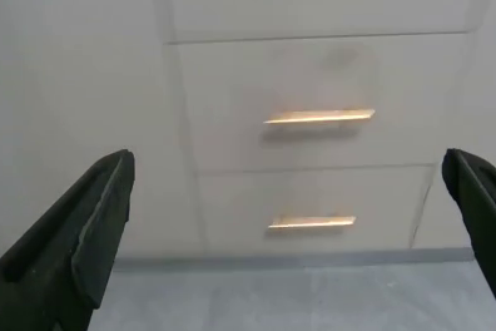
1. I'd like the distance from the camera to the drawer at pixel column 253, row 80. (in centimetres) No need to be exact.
61
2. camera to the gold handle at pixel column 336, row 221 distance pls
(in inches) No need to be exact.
32
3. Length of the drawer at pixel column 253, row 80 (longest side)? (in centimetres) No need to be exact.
41
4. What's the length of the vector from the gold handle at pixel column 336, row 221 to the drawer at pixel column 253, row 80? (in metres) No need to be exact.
0.35
